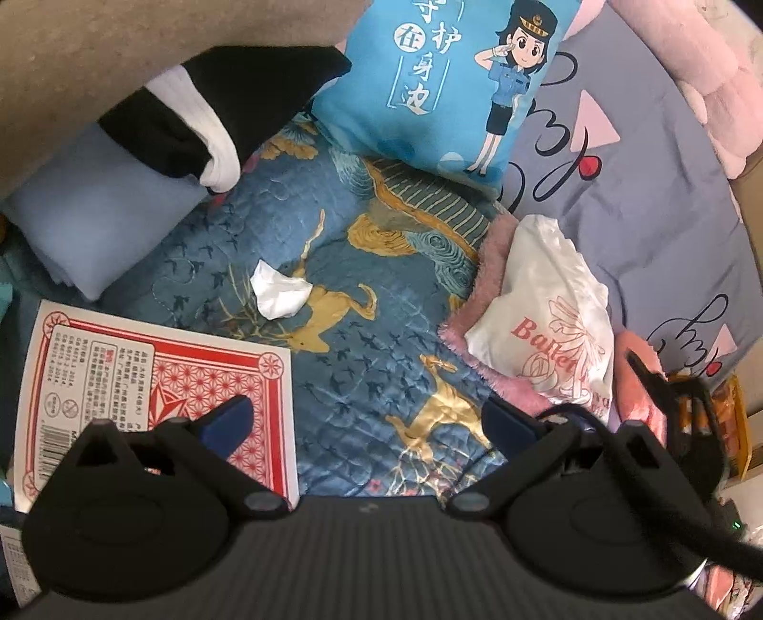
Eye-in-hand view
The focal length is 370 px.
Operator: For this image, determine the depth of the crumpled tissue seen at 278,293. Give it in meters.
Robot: roughly 0.296 m
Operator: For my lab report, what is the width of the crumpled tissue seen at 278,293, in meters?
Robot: roughly 0.049 m
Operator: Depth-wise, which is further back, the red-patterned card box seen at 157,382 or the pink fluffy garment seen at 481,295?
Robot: the pink fluffy garment
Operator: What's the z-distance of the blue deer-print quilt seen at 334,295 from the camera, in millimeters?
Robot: roughly 325 mm
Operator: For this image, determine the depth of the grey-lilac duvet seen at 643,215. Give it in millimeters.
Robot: roughly 474 mm
